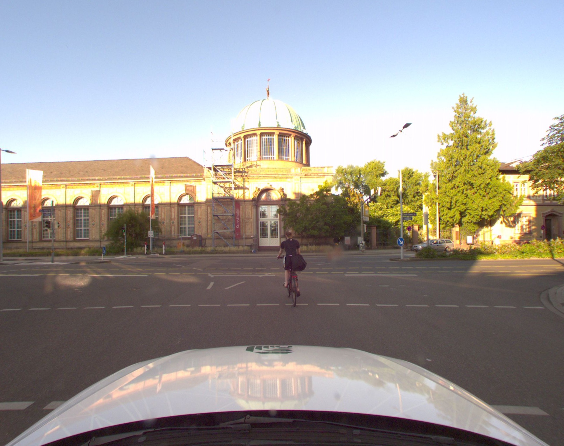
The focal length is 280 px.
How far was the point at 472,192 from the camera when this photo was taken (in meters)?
36.8

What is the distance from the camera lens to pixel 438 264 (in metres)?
16.7

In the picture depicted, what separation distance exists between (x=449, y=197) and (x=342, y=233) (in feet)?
47.9

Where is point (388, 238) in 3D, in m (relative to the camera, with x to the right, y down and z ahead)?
(14.68, 2.21, 40.58)

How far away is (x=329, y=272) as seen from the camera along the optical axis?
12923 millimetres

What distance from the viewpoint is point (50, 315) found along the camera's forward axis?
19.4 feet

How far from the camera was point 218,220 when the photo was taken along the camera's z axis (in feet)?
118

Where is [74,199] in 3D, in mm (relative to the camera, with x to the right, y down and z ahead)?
(-28509, -3151, 37329)

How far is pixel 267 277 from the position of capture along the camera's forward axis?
11.7 m

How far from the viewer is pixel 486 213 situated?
1440 inches

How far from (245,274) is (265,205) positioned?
24.7m

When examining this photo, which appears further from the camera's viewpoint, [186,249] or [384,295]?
[186,249]

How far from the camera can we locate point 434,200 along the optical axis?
131ft

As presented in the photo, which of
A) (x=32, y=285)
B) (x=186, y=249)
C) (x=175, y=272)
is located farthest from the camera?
(x=186, y=249)

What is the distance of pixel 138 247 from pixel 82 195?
1328 centimetres

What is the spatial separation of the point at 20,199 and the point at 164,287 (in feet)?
141

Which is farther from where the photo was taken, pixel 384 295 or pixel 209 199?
pixel 209 199

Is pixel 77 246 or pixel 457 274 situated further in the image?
pixel 77 246

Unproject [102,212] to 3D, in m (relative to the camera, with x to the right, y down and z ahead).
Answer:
(-24.47, -1.42, 36.97)

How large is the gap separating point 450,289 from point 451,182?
34.7m

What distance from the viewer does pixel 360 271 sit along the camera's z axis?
43.9ft

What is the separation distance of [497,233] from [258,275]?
130 feet

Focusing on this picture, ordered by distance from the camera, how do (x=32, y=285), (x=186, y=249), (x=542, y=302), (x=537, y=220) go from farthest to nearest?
1. (x=537, y=220)
2. (x=186, y=249)
3. (x=32, y=285)
4. (x=542, y=302)
